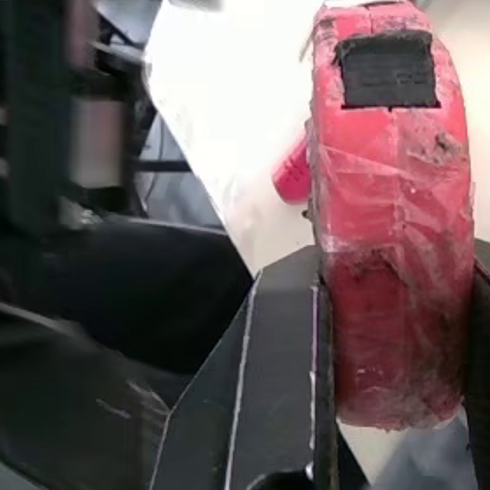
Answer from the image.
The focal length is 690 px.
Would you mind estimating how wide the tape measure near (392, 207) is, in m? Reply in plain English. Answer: From the image, the width of the tape measure near (392, 207) is estimated at 0.019 m.
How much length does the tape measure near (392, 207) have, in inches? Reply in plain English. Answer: The longest visible dimension of the tape measure near (392, 207) is 2.2 in.
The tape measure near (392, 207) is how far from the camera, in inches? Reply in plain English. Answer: Along the camera's viewing axis, the tape measure near (392, 207) is 3.0 in out.
